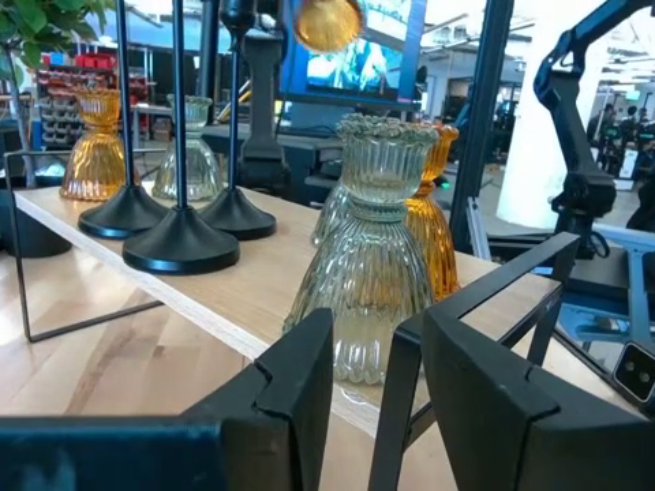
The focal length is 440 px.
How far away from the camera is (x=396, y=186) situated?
0.156m

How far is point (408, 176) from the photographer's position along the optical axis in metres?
0.156

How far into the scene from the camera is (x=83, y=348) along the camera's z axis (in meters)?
0.508

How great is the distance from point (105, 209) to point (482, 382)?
0.316 m

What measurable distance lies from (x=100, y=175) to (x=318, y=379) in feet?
1.194

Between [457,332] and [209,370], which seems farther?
[209,370]

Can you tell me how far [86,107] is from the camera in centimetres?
37.6

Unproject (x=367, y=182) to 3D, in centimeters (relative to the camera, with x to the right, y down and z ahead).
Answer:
(1.4, -2.3, 15.7)

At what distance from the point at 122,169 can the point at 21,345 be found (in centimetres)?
27.7

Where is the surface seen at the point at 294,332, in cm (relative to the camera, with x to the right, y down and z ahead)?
(-0.7, 1.8, 9.1)

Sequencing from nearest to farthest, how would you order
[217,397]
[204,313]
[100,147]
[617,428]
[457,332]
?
[617,428] → [217,397] → [457,332] → [204,313] → [100,147]

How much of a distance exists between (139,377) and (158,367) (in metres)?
0.022

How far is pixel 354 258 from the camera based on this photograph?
158 mm

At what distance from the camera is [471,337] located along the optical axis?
0.086 metres

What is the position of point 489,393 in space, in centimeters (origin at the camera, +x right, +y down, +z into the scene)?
(2.6, 2.3, 6.9)

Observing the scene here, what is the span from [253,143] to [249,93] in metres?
0.077

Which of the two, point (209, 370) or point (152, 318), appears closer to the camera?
point (209, 370)

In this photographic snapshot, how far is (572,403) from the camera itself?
2.39 inches

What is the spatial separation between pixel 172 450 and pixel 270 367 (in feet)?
0.123

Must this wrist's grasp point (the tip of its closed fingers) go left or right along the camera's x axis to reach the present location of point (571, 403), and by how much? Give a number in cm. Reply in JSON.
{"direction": "right", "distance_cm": 2.1}

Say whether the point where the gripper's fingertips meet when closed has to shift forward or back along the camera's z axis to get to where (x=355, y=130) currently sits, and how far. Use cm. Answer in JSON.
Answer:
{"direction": "forward", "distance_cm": 4.7}

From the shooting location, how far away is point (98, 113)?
0.379 meters

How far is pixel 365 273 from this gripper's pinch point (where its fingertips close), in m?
0.048

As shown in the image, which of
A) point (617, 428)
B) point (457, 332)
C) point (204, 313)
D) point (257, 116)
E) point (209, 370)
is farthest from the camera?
point (257, 116)

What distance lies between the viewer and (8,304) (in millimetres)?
584

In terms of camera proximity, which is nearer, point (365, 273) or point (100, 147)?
point (365, 273)

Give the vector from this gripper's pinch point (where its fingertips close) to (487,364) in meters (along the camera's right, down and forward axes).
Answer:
(0.014, 0.000, -0.035)
